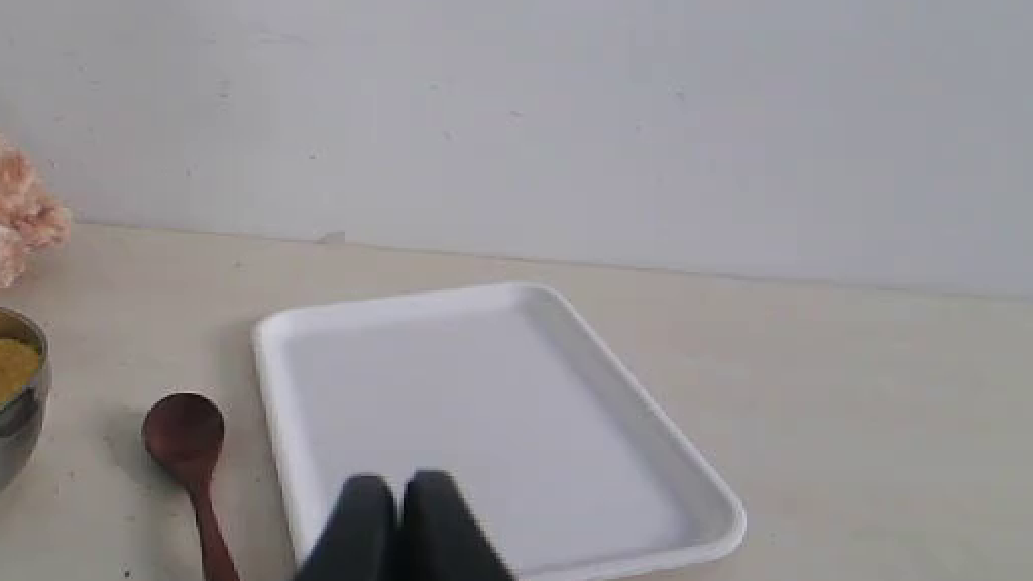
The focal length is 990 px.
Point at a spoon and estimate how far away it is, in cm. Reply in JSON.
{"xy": [198, 501], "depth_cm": 46.0}
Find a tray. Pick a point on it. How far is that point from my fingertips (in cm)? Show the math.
Where the fingertips would meet: pixel (400, 542), depth ~ 12.0 cm
Tray: pixel (469, 424), depth ~ 52.6 cm
Forward = object depth - fingertip depth = 52.6 - 12.0 = 40.6 cm
Right of the fingertips ~ 3.4 cm
Down from the fingertips ~ 4.5 cm
Total distance = sqrt(forward**2 + right**2 + down**2) = sqrt(40.6**2 + 3.4**2 + 4.5**2) = 41.0 cm
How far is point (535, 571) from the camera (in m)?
0.426
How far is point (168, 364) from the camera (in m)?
0.584
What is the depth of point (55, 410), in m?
0.540
